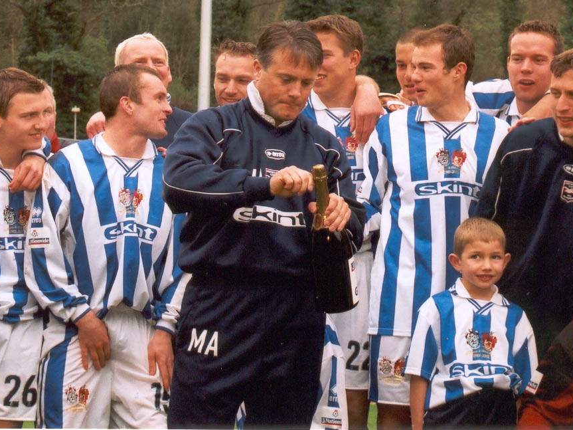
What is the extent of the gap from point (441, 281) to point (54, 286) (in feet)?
5.35

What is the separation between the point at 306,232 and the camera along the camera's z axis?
18.5ft

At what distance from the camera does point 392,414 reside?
740cm

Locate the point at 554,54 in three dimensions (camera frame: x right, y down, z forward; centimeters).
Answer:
(134, -80, 851)

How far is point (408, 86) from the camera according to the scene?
29.6 ft

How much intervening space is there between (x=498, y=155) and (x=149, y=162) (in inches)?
58.3

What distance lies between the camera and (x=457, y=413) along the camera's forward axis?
6678mm

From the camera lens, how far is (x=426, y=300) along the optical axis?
7160 millimetres

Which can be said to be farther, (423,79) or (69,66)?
(69,66)

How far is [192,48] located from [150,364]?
153 ft

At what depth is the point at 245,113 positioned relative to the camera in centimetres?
585

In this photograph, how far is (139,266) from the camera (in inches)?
271

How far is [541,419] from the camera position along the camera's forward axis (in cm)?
630

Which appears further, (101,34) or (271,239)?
(101,34)

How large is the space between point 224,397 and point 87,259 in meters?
1.52

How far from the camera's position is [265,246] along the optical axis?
5.57 m

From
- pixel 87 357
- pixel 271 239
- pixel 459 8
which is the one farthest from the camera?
pixel 459 8

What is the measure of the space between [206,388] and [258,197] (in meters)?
0.75

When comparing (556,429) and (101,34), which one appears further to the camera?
(101,34)

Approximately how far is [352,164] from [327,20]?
85cm

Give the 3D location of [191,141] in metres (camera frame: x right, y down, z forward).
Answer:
(-0.31, -0.24, 5.53)

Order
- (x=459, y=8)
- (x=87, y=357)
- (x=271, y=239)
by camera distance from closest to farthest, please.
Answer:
(x=271, y=239) → (x=87, y=357) → (x=459, y=8)

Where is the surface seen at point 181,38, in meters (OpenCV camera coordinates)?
(-3.20, -5.36, 52.22)
